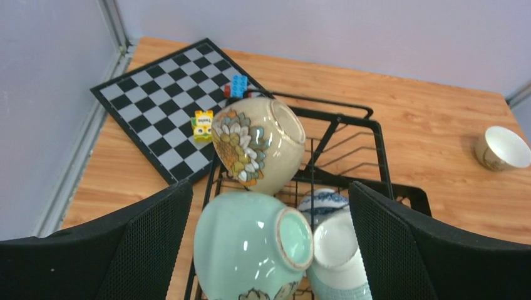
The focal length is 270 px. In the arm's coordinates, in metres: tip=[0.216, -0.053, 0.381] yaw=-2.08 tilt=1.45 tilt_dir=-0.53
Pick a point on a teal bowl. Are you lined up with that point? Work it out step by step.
Teal bowl: at (253, 239)
Spot straight below the gripper: (252, 229)
Error right in the image ≈ 0.002 m
Error up in the image ≈ -0.007 m
Image right, in the arm's axes = (cos(yaw), sin(yaw)) = (cos(-2.08), sin(-2.08)) = (-0.487, -0.873)
Image up, in the arm's axes = (-sin(yaw), cos(yaw)) = (0.873, -0.487)
Move = error right × image right + error up × image up = 0.002 × (-0.487, -0.873) + (-0.007) × (0.873, -0.487) = (-0.007, 0.002) m
Goal = tip + move = (0.216, -0.053) + (-0.007, 0.002) = (0.209, -0.051) m
Distance to move = √((-0.007)² + 0.002²) = 0.007 m
Lined up (within 0.02 m)? 0.007 < 0.02, so yes
